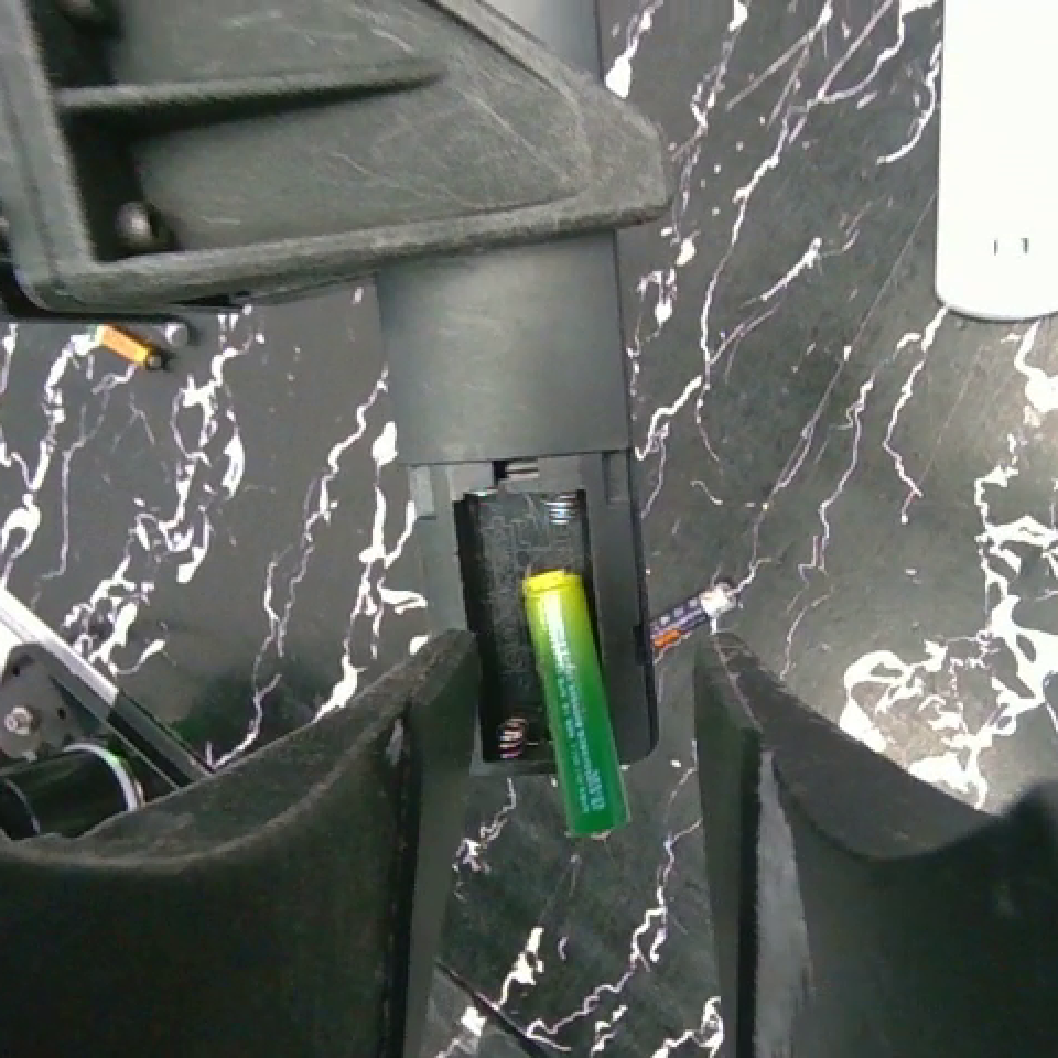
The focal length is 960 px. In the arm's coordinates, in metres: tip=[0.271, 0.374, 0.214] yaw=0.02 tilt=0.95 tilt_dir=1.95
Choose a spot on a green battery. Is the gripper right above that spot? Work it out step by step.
Green battery: pixel (554, 589)
Where the gripper would land: (586, 650)
Gap right in the image ≈ -0.005 m
Gap up in the image ≈ 0.010 m
Image right, in the arm's axes = (cos(yaw), sin(yaw)) = (cos(0.02), sin(0.02)) = (1.000, 0.020)
Image up, in the arm's axes = (-sin(yaw), cos(yaw)) = (-0.020, 1.000)
Move = gap right * image right + gap up * image up = -0.005 * (1.000, 0.020) + 0.010 * (-0.020, 1.000) = (-0.005, 0.010) m
New position = tip + move = (0.271, 0.374) + (-0.005, 0.010) = (0.266, 0.384) m
Distance to move = sqrt((-0.005)^2 + 0.010^2) = 0.011 m
Lined up (within 0.02 m)? 0.011 < 0.02, so yes
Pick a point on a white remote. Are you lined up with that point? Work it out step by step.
White remote: pixel (1021, 45)
Where the gripper would land: (586, 650)
Gap right in the image ≈ 0.056 m
Gap up in the image ≈ 0.162 m
Image right, in the arm's axes = (cos(yaw), sin(yaw)) = (cos(0.02), sin(0.02)) = (1.000, 0.020)
Image up, in the arm's axes = (-sin(yaw), cos(yaw)) = (-0.020, 1.000)
Move = gap right * image right + gap up * image up = 0.056 * (1.000, 0.020) + 0.162 * (-0.020, 1.000) = (0.053, 0.163) m
New position = tip + move = (0.271, 0.374) + (0.053, 0.163) = (0.324, 0.537) m
Distance to move = sqrt(0.053^2 + 0.163^2) = 0.171 m
Lined up (within 0.02 m)? 0.171 >= 0.02, so no
